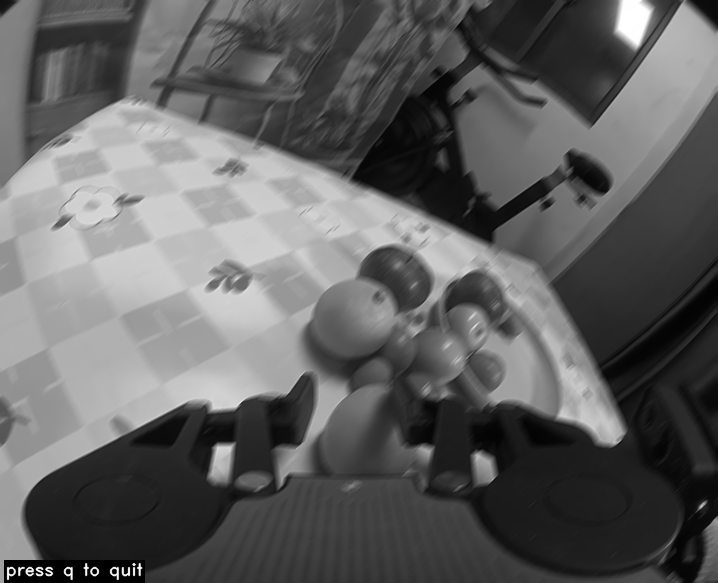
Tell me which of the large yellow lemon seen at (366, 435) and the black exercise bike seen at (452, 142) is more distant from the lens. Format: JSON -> {"estimate": "black exercise bike"}
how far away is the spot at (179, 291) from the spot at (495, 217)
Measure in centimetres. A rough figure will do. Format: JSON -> {"estimate_cm": 125}
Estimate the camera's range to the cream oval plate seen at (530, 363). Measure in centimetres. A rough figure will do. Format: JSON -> {"estimate_cm": 38}
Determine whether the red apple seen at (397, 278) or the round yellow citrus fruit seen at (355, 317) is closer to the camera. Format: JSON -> {"estimate": "round yellow citrus fruit"}
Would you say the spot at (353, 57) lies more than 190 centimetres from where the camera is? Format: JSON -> {"estimate": false}
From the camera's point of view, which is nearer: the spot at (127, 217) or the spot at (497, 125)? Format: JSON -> {"estimate": "spot at (127, 217)"}
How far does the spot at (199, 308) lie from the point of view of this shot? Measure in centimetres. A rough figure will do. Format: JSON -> {"estimate_cm": 22}
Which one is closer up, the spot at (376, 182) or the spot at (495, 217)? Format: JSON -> {"estimate": "spot at (495, 217)"}
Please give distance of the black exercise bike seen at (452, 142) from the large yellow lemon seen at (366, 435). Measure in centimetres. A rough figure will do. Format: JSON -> {"estimate_cm": 134}
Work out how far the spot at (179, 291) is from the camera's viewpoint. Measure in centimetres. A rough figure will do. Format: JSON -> {"estimate_cm": 21}
